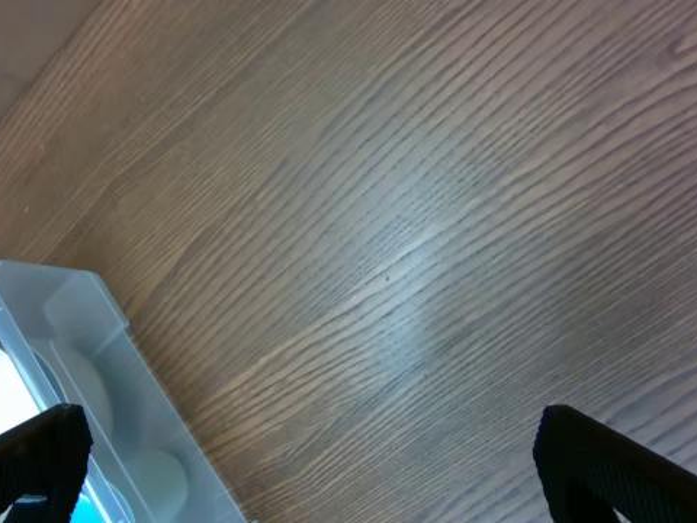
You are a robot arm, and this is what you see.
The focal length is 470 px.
How far do the fingertips need to slide left or right to match up with the container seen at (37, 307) in centimeters? Tell me briefly.
It comes to 21.4 centimetres left.
Robot self-check: advance 60 centimetres in gripper direction; still short of the container?
No
